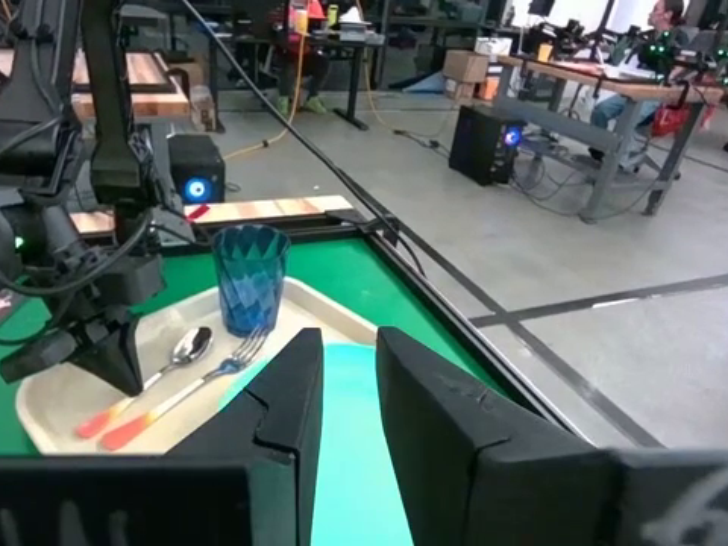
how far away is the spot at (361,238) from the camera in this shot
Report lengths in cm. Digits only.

85.2

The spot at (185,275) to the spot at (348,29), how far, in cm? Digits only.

421.6

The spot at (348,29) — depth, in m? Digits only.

4.325

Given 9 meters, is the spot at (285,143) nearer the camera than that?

yes

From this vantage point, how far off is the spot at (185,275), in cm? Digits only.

68.8

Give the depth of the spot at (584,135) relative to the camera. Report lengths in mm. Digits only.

3292

